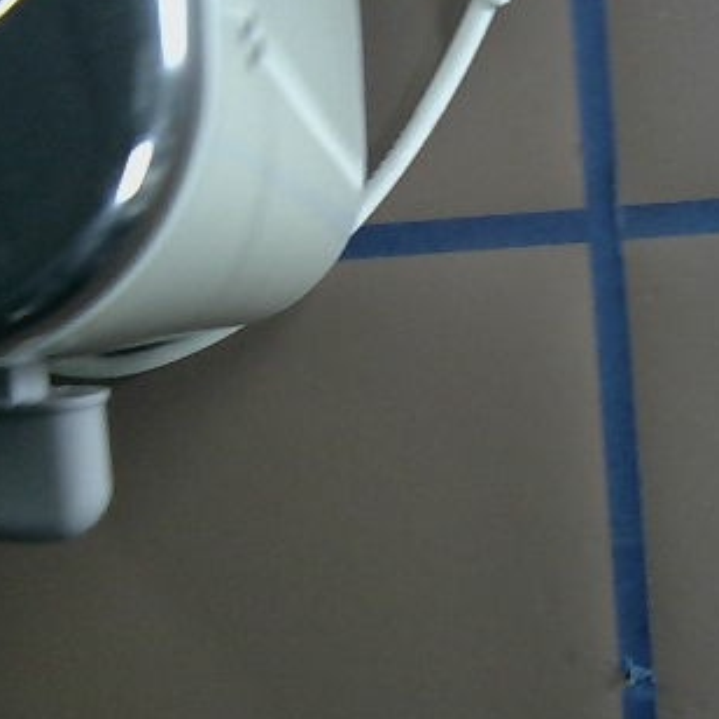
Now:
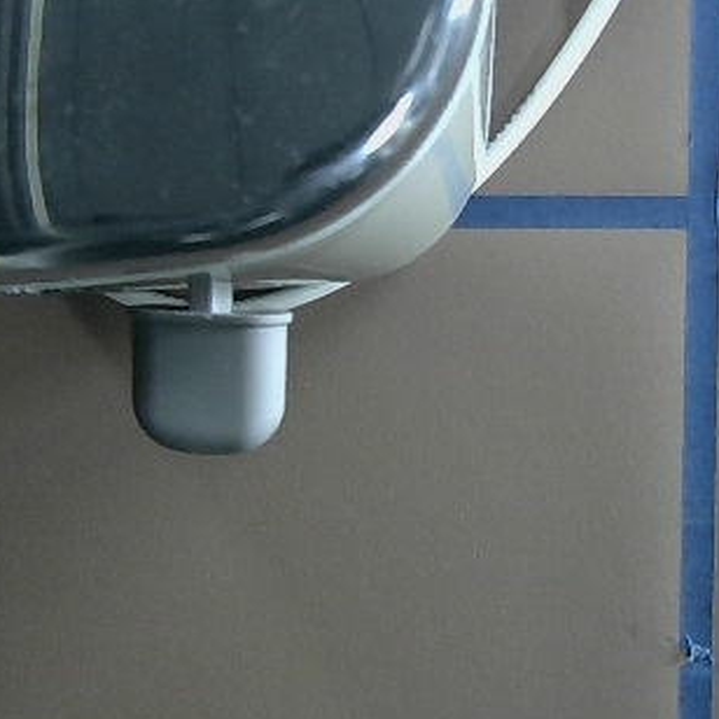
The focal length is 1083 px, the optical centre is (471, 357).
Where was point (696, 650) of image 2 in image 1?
[636, 672]
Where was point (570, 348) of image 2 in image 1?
[479, 376]
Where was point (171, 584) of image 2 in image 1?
[97, 646]
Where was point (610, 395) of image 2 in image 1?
[524, 421]
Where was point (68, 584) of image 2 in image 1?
out of view
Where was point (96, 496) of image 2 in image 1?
[14, 562]
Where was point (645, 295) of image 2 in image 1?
[551, 315]
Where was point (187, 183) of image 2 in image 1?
out of view
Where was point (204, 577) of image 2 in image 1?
[129, 637]
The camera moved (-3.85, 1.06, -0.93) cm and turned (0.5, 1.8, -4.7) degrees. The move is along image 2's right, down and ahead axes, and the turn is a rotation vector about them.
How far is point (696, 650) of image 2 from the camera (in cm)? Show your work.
In image 1: (636, 672)
Lens distortion: small
With the camera's turn undone = (636, 672) rotated by (-0.5, -1.8, 4.7) degrees = (575, 692)
Shift in x = 575 - 696 = -121 px
Pixels from centre = 575 - 471 = 104 px
Depth = (focal length × move right - pixels from centre × move ahead) / shift = (1083 × (-3.85) - 104 × (-0.93)) / (-121) = (-4169.55 - (-96.72)) / (-121) = -4072.83 / (-121) = 33.7 cm
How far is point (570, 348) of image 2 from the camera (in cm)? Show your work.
In image 1: (479, 376)
Lens distortion: small
With the camera's turn undone = (479, 376) rotated by (-0.5, -1.8, 4.7) degrees = (443, 385)
Shift in x = 443 - 570 = -127 px
Pixels from centre = 443 - 471 = -28 px
Depth = (focal length × move right - pixels from centre × move ahead) / shift = (1083 × (-3.85) - (-28) × (-0.93)) / (-127) = (-4169.55 - 26.04) / (-127) = -4195.59 / (-127) = 33.0 cm
